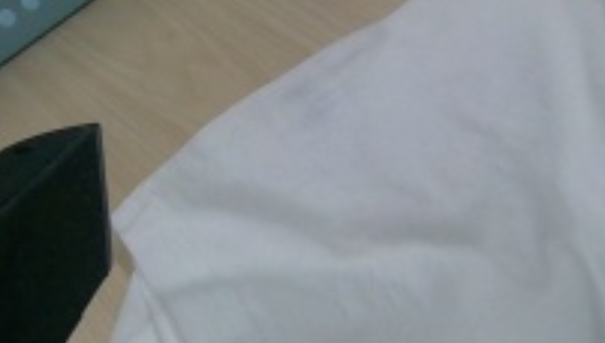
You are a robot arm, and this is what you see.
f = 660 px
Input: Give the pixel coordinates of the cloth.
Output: (x=486, y=191)
